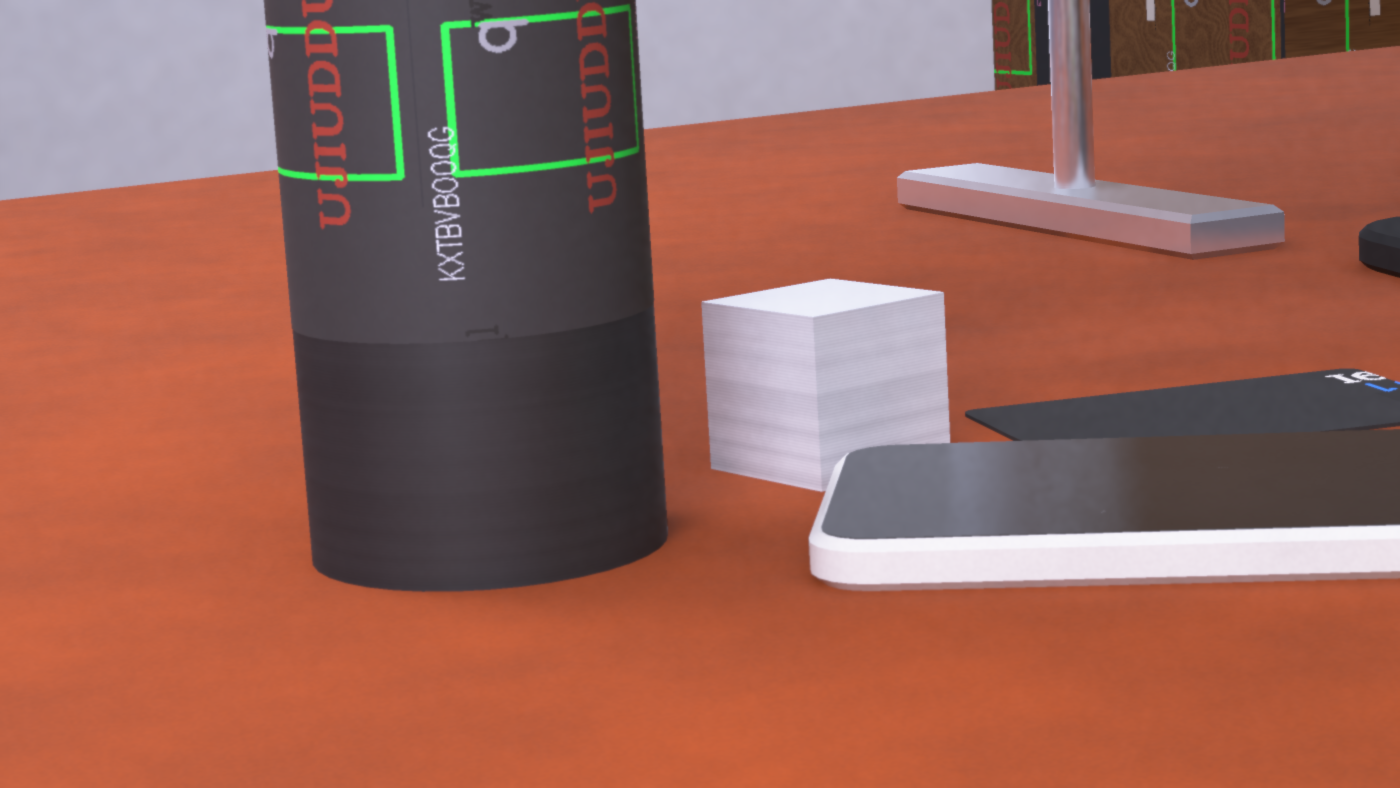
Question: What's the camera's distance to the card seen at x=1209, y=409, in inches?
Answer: 21.8

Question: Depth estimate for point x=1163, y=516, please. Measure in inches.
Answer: 17.3

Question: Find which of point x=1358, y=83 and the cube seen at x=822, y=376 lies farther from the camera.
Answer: point x=1358, y=83

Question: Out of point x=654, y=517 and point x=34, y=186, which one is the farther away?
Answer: point x=34, y=186

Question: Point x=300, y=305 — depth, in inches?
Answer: 18.1

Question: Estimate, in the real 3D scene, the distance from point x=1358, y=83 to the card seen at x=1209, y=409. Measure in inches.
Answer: 28.0

